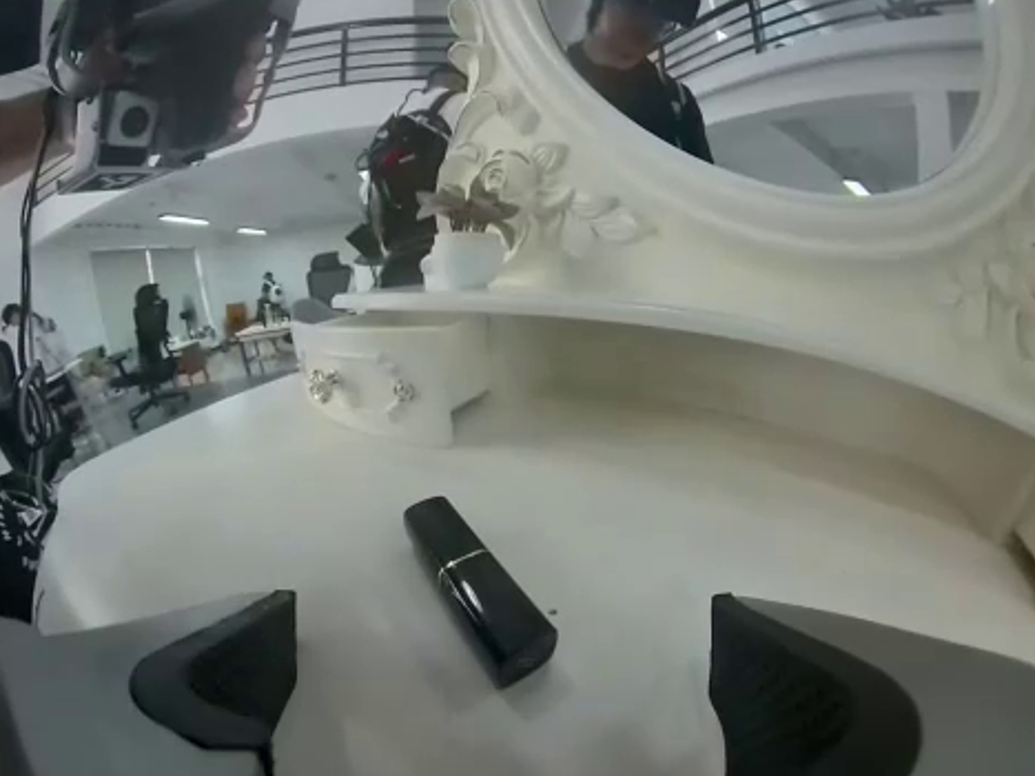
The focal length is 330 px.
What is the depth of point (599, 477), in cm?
19.2
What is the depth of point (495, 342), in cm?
25.7
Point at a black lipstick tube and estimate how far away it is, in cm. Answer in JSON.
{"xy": [501, 624], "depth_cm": 9.9}
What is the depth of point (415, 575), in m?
0.135
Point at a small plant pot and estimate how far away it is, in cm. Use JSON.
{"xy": [462, 260], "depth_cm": 25.6}
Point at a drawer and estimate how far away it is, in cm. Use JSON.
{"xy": [388, 375], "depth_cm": 20.5}
